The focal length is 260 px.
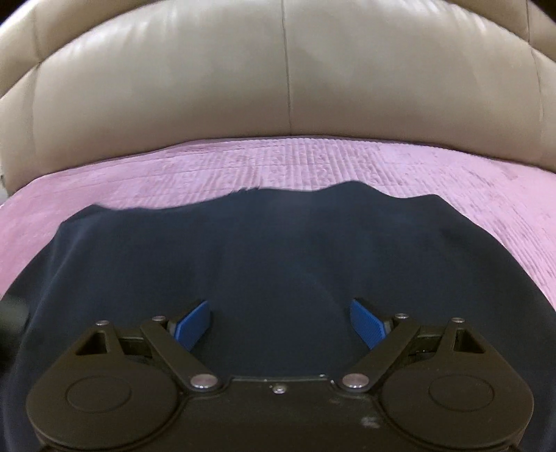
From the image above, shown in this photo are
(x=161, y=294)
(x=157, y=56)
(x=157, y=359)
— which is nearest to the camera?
(x=157, y=359)

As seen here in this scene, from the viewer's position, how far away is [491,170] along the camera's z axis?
335 millimetres

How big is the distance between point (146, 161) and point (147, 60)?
201 millimetres

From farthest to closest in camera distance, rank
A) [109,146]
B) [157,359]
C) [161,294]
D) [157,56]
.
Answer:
[109,146] → [157,56] → [161,294] → [157,359]

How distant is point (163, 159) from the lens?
1.311 feet

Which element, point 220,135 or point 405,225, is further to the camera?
point 220,135

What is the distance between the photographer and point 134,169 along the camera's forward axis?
384 mm

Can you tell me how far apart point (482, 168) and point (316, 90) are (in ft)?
1.061

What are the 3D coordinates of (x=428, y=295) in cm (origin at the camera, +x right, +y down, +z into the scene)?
(9.2, 3.3, 14.1)

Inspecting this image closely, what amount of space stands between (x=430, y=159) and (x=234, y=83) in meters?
0.353

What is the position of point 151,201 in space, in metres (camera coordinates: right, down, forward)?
(-0.168, -0.052, 0.299)

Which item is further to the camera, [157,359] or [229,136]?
[229,136]

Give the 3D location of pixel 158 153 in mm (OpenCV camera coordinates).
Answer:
(-233, -167, 426)

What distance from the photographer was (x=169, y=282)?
6.26 inches

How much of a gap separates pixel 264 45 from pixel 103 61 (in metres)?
0.334

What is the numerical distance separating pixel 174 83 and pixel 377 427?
1.689 feet

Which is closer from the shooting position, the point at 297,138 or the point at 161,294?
the point at 161,294

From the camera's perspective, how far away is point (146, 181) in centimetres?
34.3

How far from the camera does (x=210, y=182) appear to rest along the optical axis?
31.9 centimetres

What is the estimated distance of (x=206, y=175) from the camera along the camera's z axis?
1.105 feet

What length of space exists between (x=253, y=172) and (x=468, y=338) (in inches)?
12.24

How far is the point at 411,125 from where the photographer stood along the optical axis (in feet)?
1.355

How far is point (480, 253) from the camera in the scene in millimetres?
159
